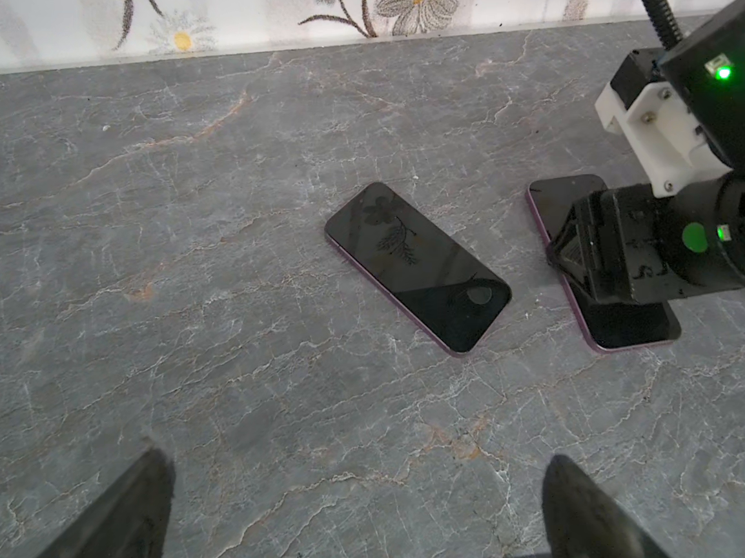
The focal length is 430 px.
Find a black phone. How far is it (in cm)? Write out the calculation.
Location: (405, 253)
Endpoints: (347, 203), (488, 327)
Apparent size = √((488 - 347)² + (327 - 203)²) = 188 px
Physical size ≈ 14.3 cm
Distance from the camera = focal length · physical size / apparent size = 430 · 14.3 / 188 = 32.7 cm
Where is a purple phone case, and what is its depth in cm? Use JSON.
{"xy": [547, 240], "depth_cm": 35.9}
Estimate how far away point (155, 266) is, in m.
0.340
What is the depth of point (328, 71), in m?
0.473
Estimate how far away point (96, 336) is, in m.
0.308
